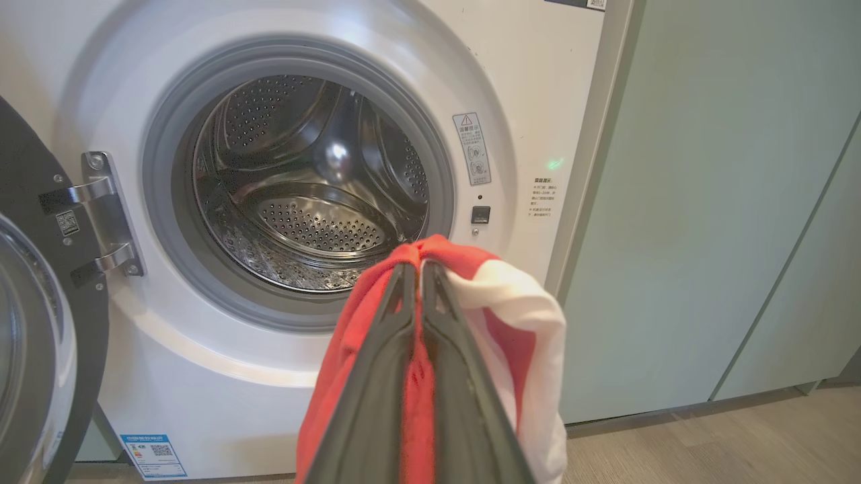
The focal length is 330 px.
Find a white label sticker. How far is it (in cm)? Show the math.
Position in the image: (467, 125)
Endpoints: (464, 113), (483, 183)
Span in pixels = √((483 − 464)² + (183 − 113)²) = 73 px
Real span ≈ 8.1 cm
Distance from the camera = focal length × real span / span in pixels = 330 × 8.1 / 73 = 36.6 cm
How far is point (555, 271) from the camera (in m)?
0.464
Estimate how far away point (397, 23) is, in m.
0.305
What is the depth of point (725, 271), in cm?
50.5
